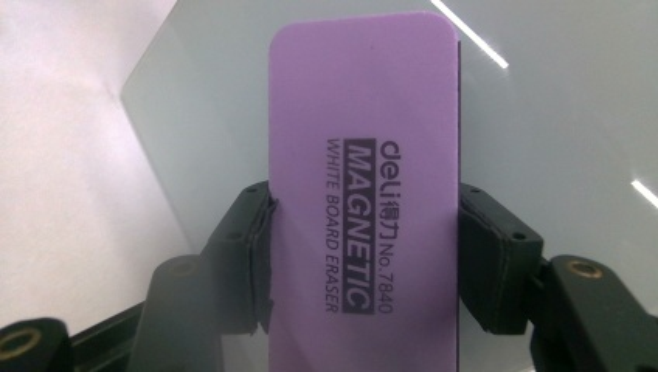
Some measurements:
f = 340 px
The 3D distance between the spot at (374, 112) and the flat purple rectangular whiteboard eraser seen at (363, 185) comes to 0.7 inches.
Seen from the camera, of the spot at (65, 59) and the flat purple rectangular whiteboard eraser seen at (363, 185) the further one is the spot at (65, 59).
Depth comparison of the spot at (222, 129) and the spot at (356, 134): the farther is the spot at (222, 129).
The scene depth at the spot at (356, 168) is 3.4 inches.
The spot at (466, 234) is at a depth of 3.2 inches.
The straight-line distance between the spot at (356, 134) and the spot at (354, 245) is 1.1 inches.
Taking depth into account, the spot at (65, 59) and the spot at (356, 168) are 8.3 inches apart.
